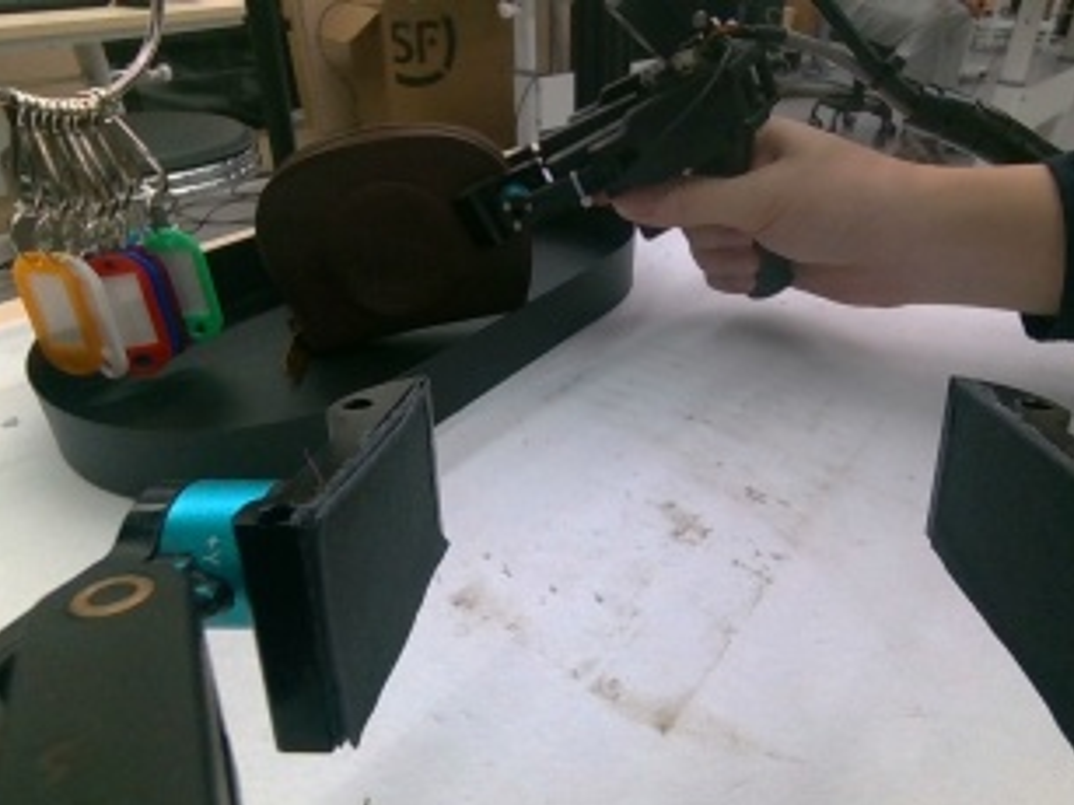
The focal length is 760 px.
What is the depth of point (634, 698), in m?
0.199
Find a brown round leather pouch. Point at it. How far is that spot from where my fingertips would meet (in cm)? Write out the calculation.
Where the fingertips would meet: pixel (684, 470), depth ≈ 11.4 cm
Brown round leather pouch: pixel (379, 267), depth ≈ 31.0 cm
Forward = object depth - fingertip depth = 31.0 - 11.4 = 19.6 cm
Right of the fingertips ≈ -10.8 cm
Down from the fingertips ≈ -7.0 cm
Distance = √(forward² + right² + down²) = √(19.6² + (-10.8)² + (-7.0)²) = 23.4 cm
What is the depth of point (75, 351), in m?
0.276
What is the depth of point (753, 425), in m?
0.307
